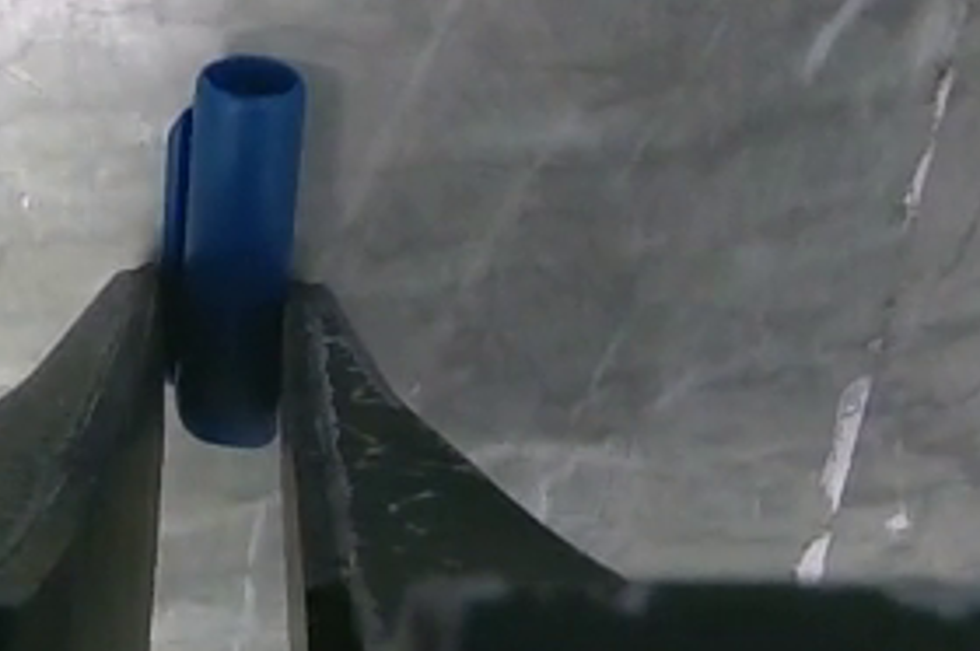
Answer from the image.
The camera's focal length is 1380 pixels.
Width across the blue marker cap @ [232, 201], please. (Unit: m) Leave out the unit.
0.014
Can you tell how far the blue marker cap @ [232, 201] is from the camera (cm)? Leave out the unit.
14.0
